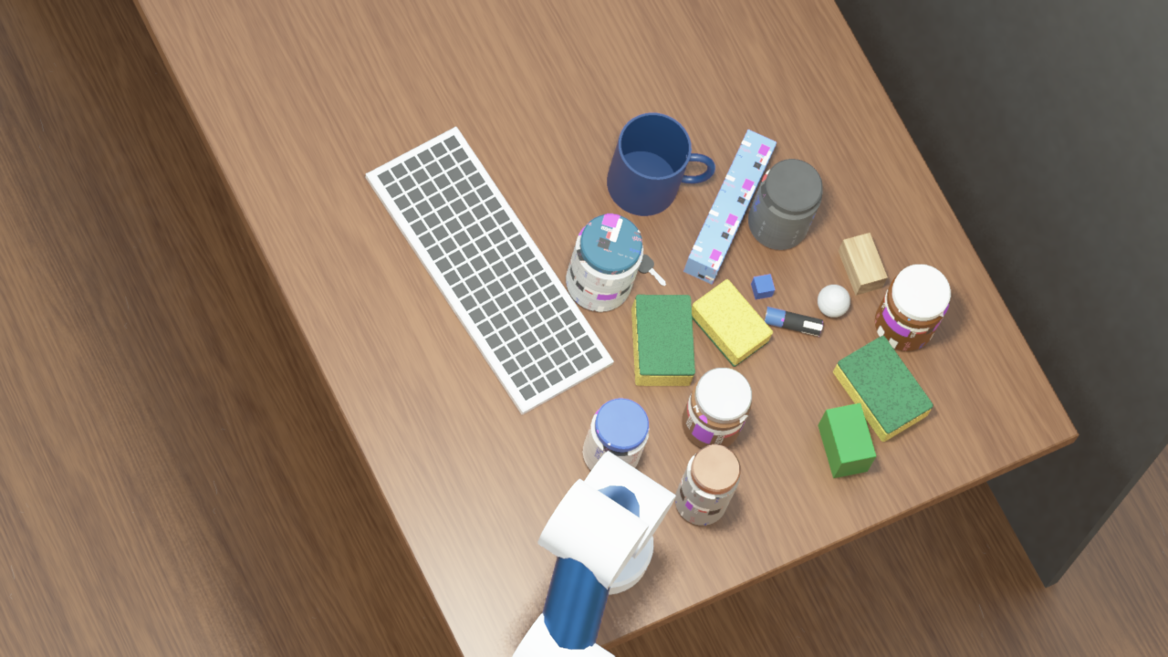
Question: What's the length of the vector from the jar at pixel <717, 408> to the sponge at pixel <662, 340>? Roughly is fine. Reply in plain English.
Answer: I get 14 cm.

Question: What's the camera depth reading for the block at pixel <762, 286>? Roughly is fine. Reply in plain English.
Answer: I'd say 434 cm.

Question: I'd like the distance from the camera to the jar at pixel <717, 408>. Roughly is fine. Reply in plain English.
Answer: The camera is 418 cm from the jar at pixel <717, 408>.

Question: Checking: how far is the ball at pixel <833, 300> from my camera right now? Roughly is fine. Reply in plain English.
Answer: Roughly 432 cm.

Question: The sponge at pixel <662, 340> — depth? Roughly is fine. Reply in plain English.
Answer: It's about 427 cm away.

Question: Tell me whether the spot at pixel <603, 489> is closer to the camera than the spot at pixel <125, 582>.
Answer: yes

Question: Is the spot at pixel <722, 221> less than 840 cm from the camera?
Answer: yes

